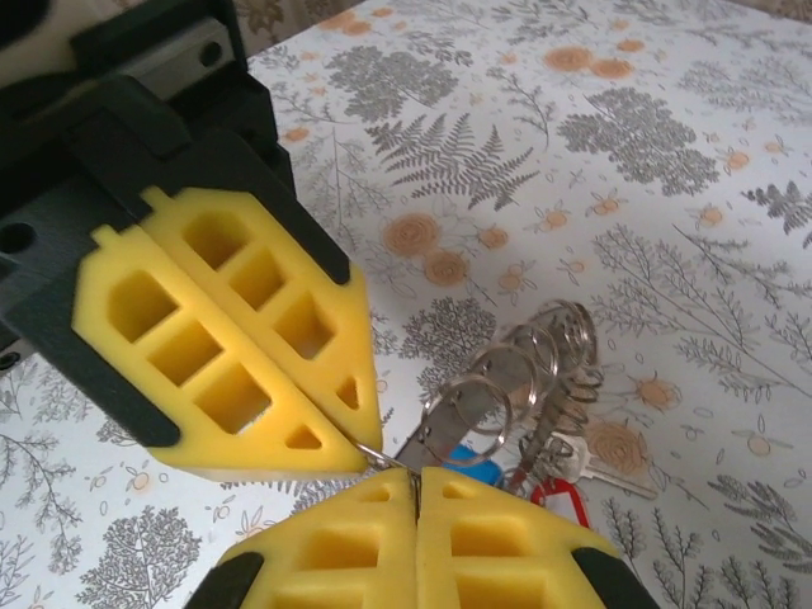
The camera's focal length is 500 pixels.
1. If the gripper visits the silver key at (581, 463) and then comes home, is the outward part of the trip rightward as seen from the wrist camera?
yes
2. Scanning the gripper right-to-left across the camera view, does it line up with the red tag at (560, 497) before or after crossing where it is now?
before
